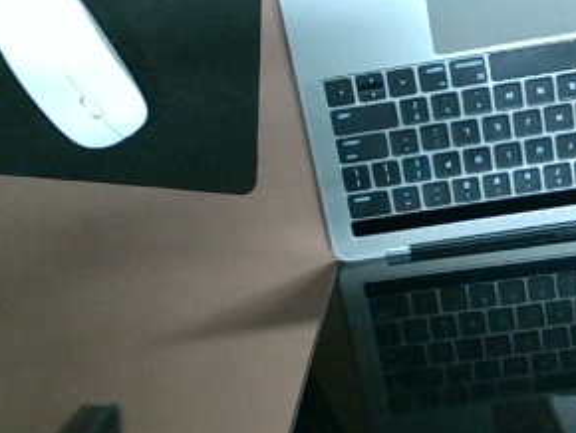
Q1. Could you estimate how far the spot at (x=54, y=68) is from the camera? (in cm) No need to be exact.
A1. 46 cm.

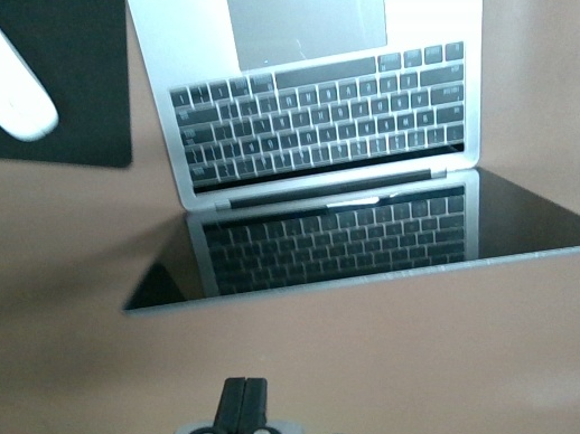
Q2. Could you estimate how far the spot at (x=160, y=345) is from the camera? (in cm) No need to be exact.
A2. 51 cm.

